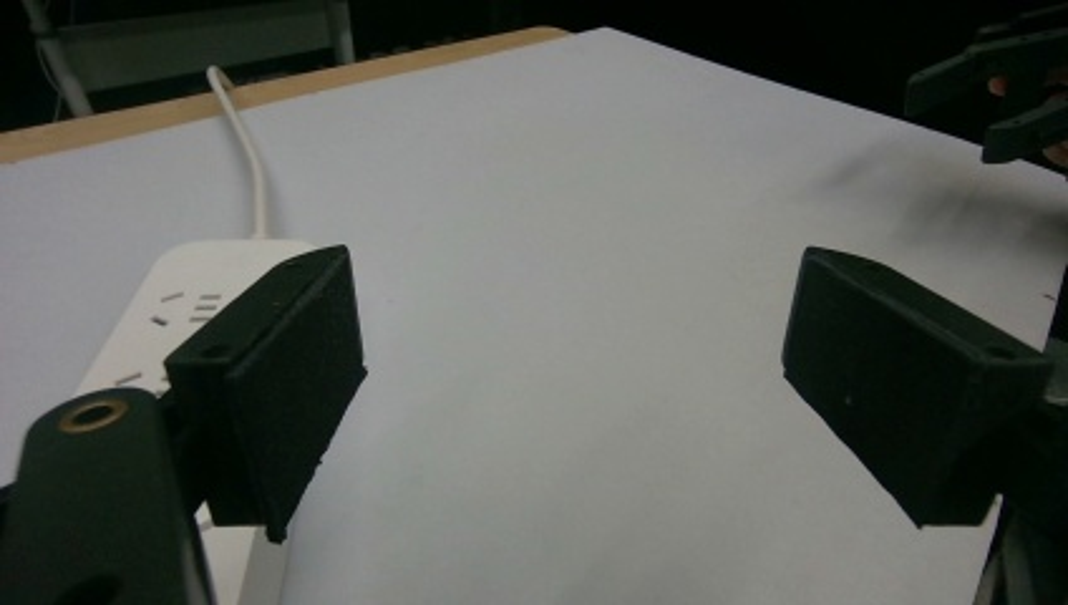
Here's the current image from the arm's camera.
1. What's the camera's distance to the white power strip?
About 22 centimeters
